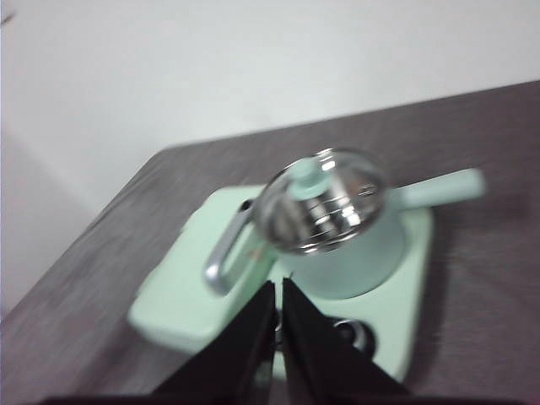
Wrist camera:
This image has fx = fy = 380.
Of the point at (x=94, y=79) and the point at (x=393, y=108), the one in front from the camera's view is the point at (x=393, y=108).
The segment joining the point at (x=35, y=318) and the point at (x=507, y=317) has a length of 31.5 inches.
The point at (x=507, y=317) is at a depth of 15.0 inches.
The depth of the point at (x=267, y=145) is 34.0 inches.
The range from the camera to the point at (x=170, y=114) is 40.1 inches.
